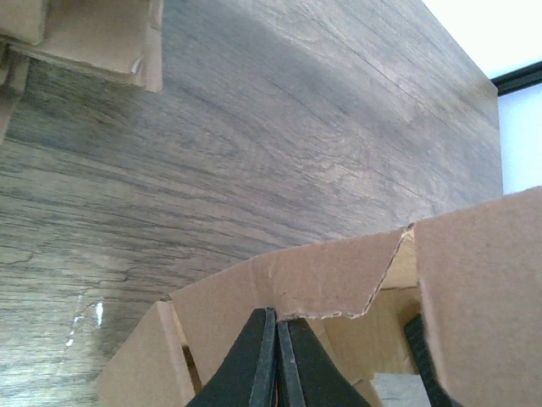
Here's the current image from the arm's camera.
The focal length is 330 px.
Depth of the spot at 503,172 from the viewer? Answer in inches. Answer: The range from the camera to the spot at 503,172 is 25.0 in.
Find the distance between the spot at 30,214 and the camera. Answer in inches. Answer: The spot at 30,214 is at a depth of 6.1 in.
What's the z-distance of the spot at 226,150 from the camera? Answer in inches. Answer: Seen from the camera, the spot at 226,150 lies at a depth of 9.1 in.
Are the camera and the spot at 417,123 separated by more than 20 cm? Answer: Yep.
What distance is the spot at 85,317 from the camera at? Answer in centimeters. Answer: Looking through the camera, the spot at 85,317 is about 16.5 cm away.
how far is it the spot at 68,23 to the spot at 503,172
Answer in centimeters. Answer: distance from the spot at 68,23 to the spot at 503,172 is roughly 72.3 cm
